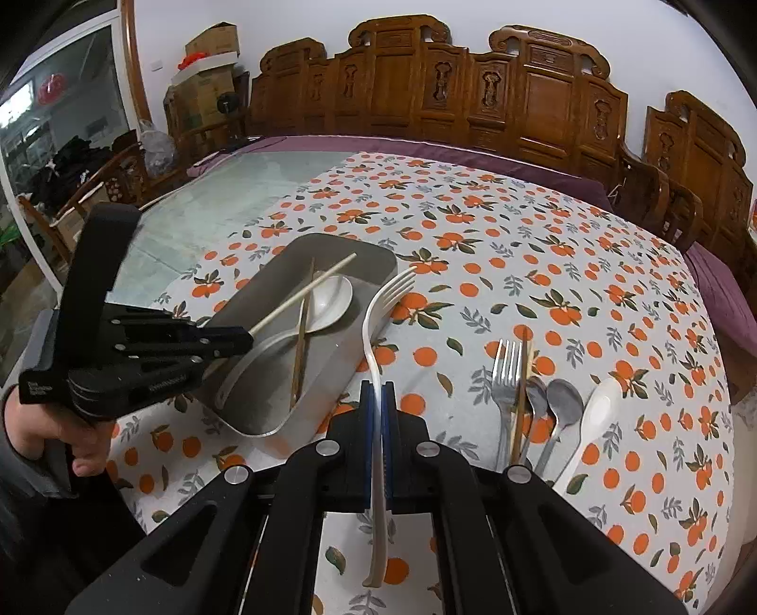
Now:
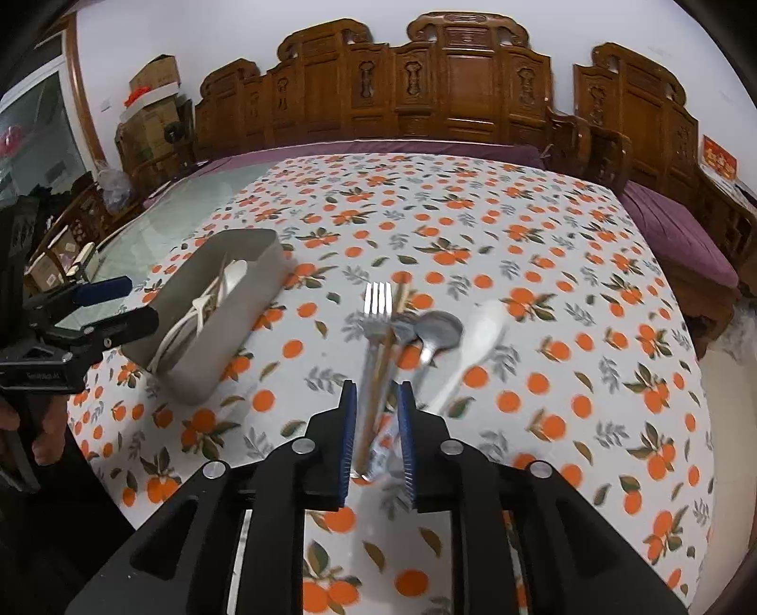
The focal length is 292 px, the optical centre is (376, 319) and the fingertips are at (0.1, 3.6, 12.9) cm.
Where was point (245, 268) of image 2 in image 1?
[349, 288]
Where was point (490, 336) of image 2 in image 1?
[605, 413]
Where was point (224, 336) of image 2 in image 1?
[333, 382]
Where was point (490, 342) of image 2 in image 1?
[604, 419]
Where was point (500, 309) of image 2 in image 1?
[614, 386]
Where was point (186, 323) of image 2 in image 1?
[270, 347]
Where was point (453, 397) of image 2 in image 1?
[573, 473]
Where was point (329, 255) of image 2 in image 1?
[440, 288]
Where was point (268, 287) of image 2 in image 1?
[379, 320]
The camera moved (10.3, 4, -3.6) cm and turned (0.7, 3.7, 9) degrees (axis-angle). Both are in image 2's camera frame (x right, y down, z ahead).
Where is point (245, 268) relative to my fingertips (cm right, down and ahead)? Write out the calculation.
In image 1: (349, 288)
Lens distortion: too large to triangulate
Depth ≈ 30.5 cm
Right of the camera ≈ -14.9 cm
Down from the camera ≈ -5.8 cm
From the fingertips = (right, down, depth) - fingertips = (-14.9, -5.8, 30.5) - (0.1, 3.6, 12.9) = (-15.0, -9.4, 17.6) cm
Between the fingers? no
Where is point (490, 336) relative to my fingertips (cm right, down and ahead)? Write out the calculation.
In image 1: (605, 413)
Lens distortion: too large to triangulate
Depth ≈ 24.0 cm
Right of the camera ≈ 9.9 cm
Down from the camera ≈ 1.4 cm
From the fingertips = (right, down, depth) - fingertips = (9.9, 1.4, 24.0) - (0.1, 3.6, 12.9) = (9.8, -2.2, 11.1) cm
Between the fingers? no
